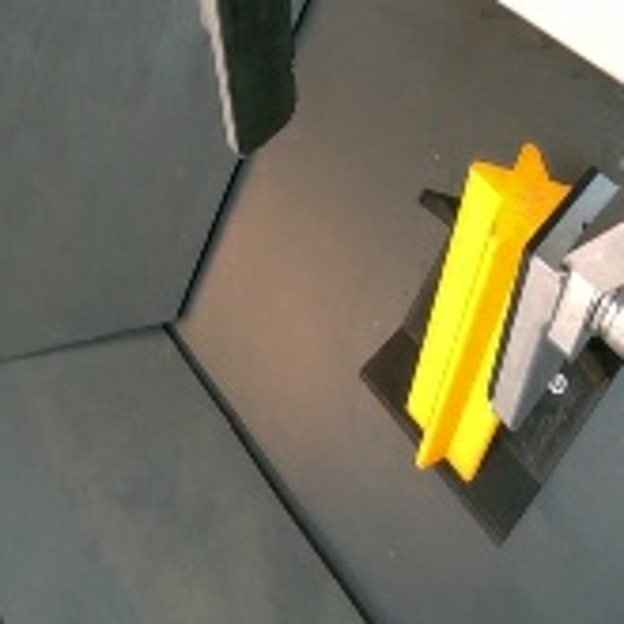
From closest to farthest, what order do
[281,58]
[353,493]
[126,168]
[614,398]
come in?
[281,58] → [614,398] → [353,493] → [126,168]

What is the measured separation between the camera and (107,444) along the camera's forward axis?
1.616 ft

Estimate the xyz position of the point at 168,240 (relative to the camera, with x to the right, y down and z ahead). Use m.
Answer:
(-0.118, -0.044, 0.497)

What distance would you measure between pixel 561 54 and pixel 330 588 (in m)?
0.31

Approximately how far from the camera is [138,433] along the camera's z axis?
49.5 cm

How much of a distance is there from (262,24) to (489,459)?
0.892 ft

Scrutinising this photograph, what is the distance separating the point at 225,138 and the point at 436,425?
248 millimetres

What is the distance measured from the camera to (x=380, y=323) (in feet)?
1.37

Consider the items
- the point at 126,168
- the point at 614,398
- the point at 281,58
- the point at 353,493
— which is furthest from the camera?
the point at 126,168

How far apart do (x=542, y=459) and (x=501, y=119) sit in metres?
0.16

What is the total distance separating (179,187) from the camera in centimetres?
48.1

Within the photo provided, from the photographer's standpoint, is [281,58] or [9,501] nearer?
[281,58]

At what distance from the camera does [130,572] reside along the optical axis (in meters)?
0.45

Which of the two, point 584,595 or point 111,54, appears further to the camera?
point 111,54

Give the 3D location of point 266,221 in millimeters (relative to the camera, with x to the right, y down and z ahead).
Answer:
(-35, -53, 471)

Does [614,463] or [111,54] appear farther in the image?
[111,54]

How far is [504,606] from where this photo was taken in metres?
0.37

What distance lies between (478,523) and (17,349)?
16.02 inches

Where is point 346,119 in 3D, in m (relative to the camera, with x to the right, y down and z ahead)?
(0.025, -0.103, 0.427)

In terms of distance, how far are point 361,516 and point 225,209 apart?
216 mm

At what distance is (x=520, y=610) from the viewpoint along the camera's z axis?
36.8 centimetres

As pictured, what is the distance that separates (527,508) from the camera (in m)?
0.35

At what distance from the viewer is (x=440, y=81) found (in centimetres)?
38.6
